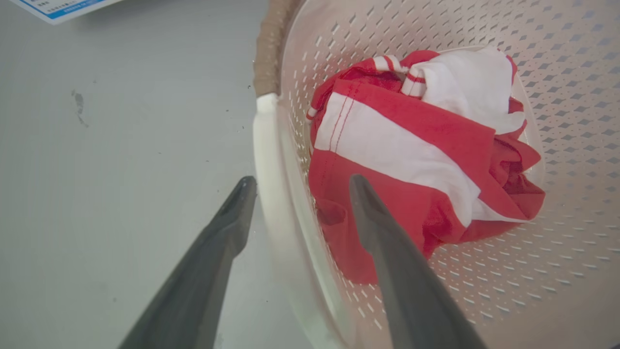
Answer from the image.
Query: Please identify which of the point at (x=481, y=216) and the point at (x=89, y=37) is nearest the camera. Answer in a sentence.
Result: Comparing the point at (x=481, y=216) with the point at (x=89, y=37), the nearer to the camera is the point at (x=481, y=216).
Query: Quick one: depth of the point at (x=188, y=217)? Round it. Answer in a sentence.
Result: The camera is separated from the point at (x=188, y=217) by 27 cm.
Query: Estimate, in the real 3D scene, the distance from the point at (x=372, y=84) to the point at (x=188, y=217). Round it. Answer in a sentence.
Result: A string stretched from the point at (x=372, y=84) to the point at (x=188, y=217) would measure 24 cm.
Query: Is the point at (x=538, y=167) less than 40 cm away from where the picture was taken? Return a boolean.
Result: True
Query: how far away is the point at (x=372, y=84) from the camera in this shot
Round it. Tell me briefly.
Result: The camera depth at the point at (x=372, y=84) is 20 cm.
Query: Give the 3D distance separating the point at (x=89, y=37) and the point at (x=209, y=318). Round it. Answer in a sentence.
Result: Between the point at (x=89, y=37) and the point at (x=209, y=318), the distance is 37 cm.
